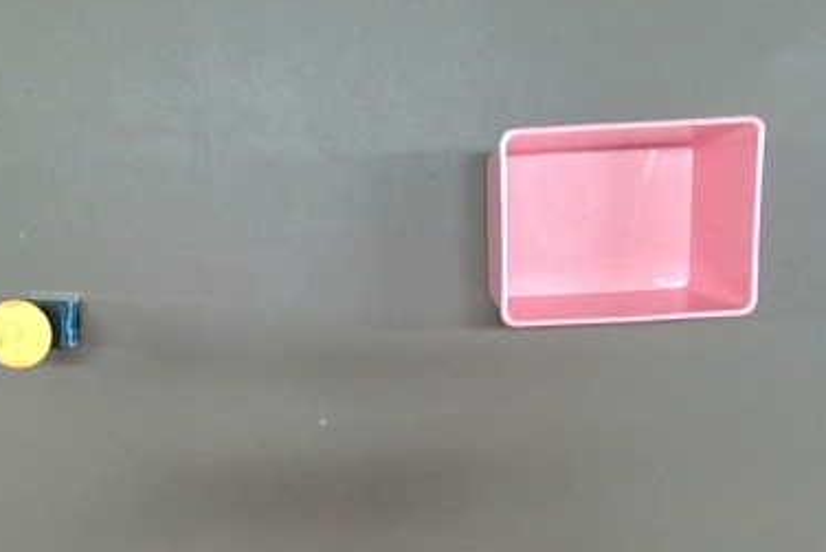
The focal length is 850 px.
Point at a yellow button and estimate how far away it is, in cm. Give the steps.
Location: (16, 333)
Endpoints: (17, 300), (17, 366)
Apparent size = 366 - 300 = 66 px
Actual size ≈ 3.7 cm
Depth = focal length × actual size / apparent size = 850 × 3.7 / 66 = 47.7 cm
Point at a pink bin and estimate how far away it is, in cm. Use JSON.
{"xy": [627, 223], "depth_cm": 53.6}
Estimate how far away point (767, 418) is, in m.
0.56
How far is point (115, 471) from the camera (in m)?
0.57
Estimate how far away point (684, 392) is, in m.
0.56
